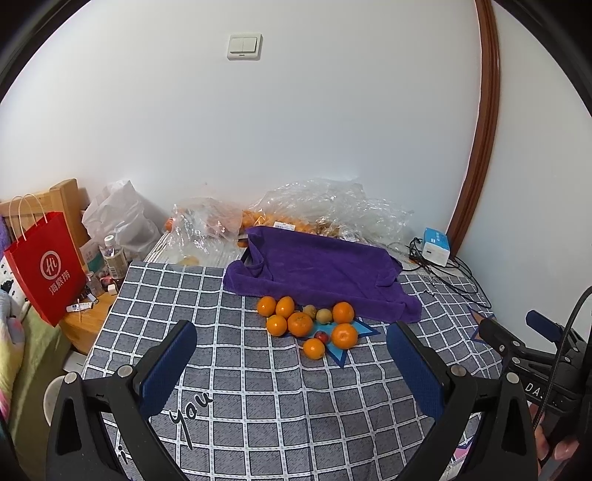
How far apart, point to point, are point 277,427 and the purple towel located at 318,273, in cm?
32.6 centimeters
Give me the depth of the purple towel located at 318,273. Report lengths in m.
0.490 meters
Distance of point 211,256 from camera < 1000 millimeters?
Yes
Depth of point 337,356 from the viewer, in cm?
32.7 centimeters
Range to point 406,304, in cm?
39.1 centimeters
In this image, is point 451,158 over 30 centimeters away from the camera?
Yes
